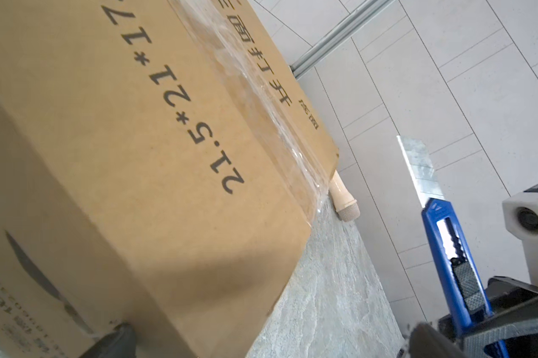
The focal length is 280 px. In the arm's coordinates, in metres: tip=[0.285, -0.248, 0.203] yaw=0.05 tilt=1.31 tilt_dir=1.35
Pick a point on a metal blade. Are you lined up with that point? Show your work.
Metal blade: pixel (418, 167)
Going straight down, the gripper lands at: (240, 347)
Offset right in the image ~ 0.116 m
Offset up in the image ~ 0.121 m
Image right, in the arm's axes = (cos(yaw), sin(yaw)) = (cos(0.05), sin(0.05)) = (0.999, 0.050)
Image up, in the arm's axes = (-sin(yaw), cos(yaw)) = (-0.050, 0.999)
Move = offset right * image right + offset up * image up = 0.116 * (0.999, 0.050) + 0.121 * (-0.050, 0.999) = (0.110, 0.127) m
Target = tip + move = (0.285, -0.248) + (0.110, 0.127) = (0.395, -0.121) m
Distance to move = sqrt(0.110**2 + 0.127**2) = 0.168 m
Lined up (within 0.02 m)? 0.168 >= 0.02, so no
